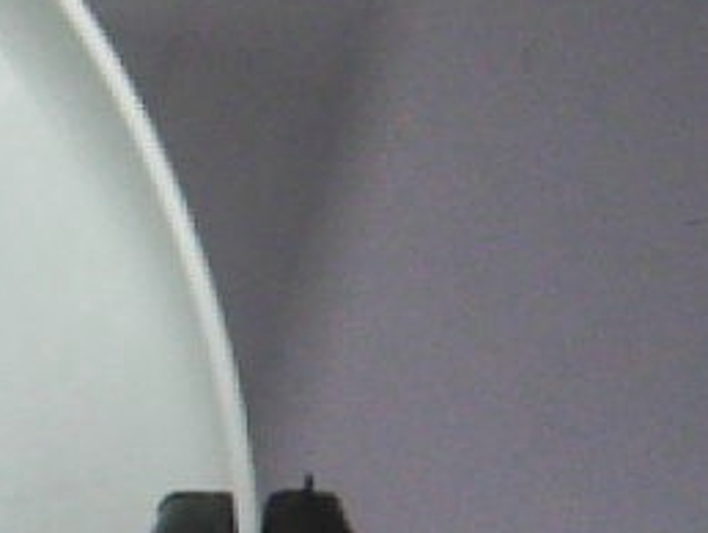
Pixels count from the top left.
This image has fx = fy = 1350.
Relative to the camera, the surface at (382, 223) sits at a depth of 1.67 metres.
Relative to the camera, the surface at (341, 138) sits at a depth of 1.80 metres.
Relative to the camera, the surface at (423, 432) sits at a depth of 1.44 metres.
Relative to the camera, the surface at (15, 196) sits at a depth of 0.15 metres.
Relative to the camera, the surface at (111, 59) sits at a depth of 0.14 metres.
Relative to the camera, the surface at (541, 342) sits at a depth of 1.52 metres.
